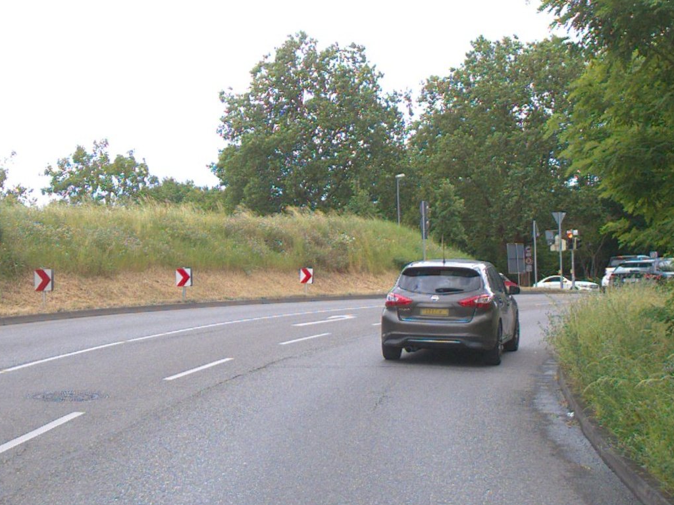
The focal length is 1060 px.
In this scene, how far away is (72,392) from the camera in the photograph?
11529 millimetres

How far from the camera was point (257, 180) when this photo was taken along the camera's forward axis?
225ft

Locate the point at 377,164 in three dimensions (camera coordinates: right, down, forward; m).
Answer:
(2.91, -6.19, 78.41)

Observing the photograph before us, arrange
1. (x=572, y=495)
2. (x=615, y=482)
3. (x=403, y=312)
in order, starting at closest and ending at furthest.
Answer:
1. (x=572, y=495)
2. (x=615, y=482)
3. (x=403, y=312)

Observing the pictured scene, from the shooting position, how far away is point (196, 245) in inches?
1495

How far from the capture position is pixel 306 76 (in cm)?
7299

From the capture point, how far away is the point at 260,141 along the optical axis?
2677 inches

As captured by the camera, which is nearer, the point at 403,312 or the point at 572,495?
the point at 572,495

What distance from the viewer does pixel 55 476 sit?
722cm

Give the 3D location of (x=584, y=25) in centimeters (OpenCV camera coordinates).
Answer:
(211, -185, 927)

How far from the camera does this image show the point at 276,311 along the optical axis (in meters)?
28.7

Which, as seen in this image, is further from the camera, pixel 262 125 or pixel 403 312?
pixel 262 125

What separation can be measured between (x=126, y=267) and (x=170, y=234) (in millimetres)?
4564

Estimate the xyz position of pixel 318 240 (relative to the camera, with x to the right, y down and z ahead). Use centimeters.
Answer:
(-79, -48, 4472)

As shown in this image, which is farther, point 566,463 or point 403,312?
point 403,312

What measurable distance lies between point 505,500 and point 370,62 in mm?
69990

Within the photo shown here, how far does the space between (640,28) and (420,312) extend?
290 inches

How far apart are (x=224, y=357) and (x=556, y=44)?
27.2 feet

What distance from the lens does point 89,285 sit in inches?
1196

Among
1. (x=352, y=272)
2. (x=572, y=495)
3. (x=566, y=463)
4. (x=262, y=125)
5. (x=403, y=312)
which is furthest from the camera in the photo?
(x=262, y=125)

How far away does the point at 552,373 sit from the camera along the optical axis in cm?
1476

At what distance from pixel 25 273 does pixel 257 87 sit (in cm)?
4640

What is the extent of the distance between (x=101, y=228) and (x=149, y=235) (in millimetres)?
2081
